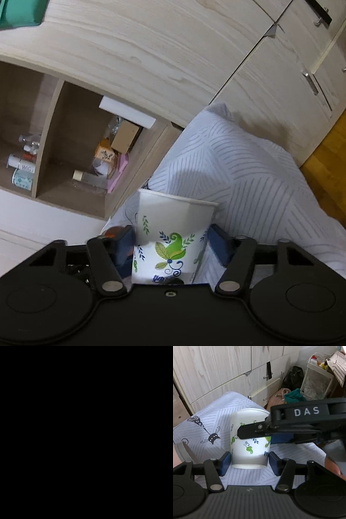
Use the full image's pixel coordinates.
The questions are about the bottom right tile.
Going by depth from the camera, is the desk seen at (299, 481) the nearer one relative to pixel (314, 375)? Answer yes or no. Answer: Yes.
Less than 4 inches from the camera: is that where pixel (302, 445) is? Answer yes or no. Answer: No.
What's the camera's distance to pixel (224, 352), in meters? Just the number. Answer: 0.372
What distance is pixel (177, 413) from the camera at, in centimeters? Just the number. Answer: 41.2
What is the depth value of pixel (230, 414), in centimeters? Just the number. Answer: 23.6
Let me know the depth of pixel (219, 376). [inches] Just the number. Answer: 17.4
